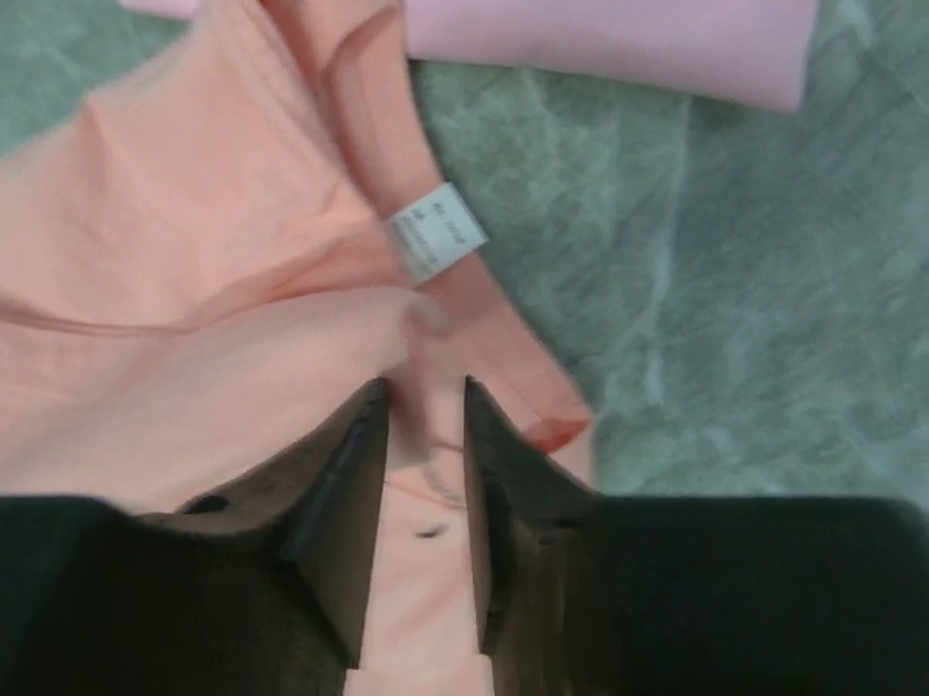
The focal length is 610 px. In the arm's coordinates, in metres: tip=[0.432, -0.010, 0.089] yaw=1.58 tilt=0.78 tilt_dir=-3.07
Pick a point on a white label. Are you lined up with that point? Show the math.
White label: pixel (438, 231)
Going straight down, the gripper lands at: (443, 356)
Offset right in the picture ≈ -0.002 m
Offset up in the picture ≈ 0.043 m
Picture right, in the arm's axes = (cos(yaw), sin(yaw)) = (cos(1.58), sin(1.58)) = (-0.009, 1.000)
Picture up, in the arm's axes = (-sin(yaw), cos(yaw)) = (-1.000, -0.009)
Move = offset right × picture right + offset up × picture up = -0.002 × (-0.009, 1.000) + 0.043 × (-1.000, -0.009) = (-0.043, -0.002) m
Goal = tip + move = (0.432, -0.010) + (-0.043, -0.002) = (0.389, -0.012) m
Distance to move = √((-0.043)² + (-0.002)²) = 0.043 m
Lined up (within 0.02 m)? 0.043 ≥ 0.02, so no
